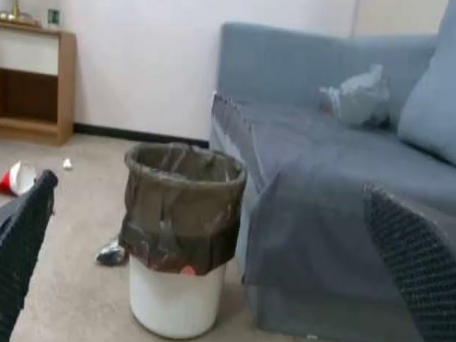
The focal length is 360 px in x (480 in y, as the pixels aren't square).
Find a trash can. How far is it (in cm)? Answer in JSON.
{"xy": [185, 188], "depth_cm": 61.7}
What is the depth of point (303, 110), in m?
1.470
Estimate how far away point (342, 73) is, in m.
1.758
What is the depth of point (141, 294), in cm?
71.5
